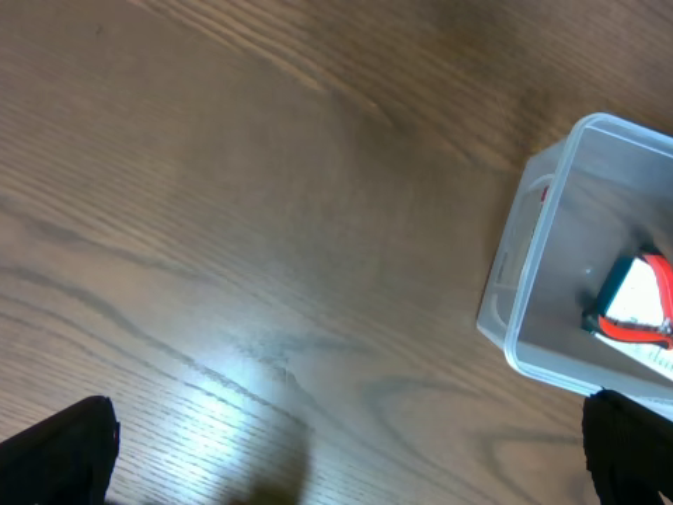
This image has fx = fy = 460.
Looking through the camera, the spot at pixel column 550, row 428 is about 0.396 metres away.
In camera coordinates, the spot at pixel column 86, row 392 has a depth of 0.379 metres.
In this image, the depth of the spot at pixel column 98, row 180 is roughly 0.376 metres.
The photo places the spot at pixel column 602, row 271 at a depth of 0.395 metres.
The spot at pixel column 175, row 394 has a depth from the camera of 0.382 metres.
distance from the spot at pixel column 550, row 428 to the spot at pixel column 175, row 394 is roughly 0.327 metres
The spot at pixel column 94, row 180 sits 0.376 metres from the camera.
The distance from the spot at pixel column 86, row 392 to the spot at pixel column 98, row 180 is 0.171 metres.
